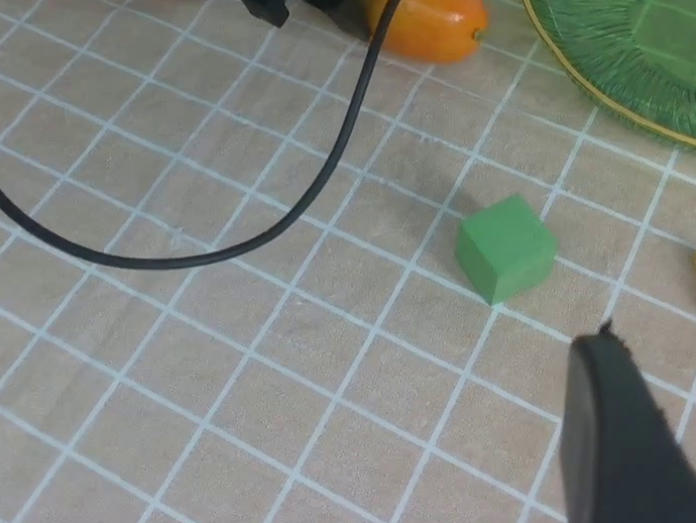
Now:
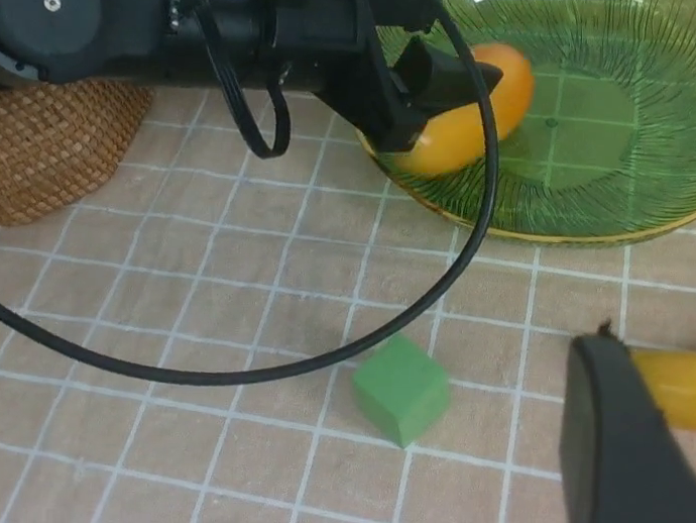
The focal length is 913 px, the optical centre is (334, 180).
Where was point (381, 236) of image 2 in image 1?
[516, 99]
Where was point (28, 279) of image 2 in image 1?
[158, 49]
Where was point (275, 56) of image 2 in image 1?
moved
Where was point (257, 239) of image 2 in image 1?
[389, 70]
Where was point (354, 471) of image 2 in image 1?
[438, 312]
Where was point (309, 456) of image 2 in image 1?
[396, 287]
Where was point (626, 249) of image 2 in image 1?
out of view
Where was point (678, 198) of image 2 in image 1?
out of view
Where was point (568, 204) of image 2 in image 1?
out of view
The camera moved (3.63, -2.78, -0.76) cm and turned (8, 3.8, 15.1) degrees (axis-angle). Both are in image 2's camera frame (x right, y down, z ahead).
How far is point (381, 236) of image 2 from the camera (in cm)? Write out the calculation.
In image 1: (516, 99)
Lens distortion: small
With the camera's turn undone = (516, 99) rotated by (-8, -3.8, -15.1) degrees = (443, 189)
Shift in x = 443 - 381 = 62 px
Pixels from centre = 443 - 334 = 109 px
Depth = (focal length * move right - pixels from centre * move ahead) / shift = (913 * 3.63 - 109 * (-0.76)) / 62 = (3314.19 - (-82.84)) / 62 = 3397.03 / 62 = 54.8 cm
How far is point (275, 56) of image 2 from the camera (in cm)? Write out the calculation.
In image 1: it moved, so can't triangulate
Depth ~ 41.1 cm
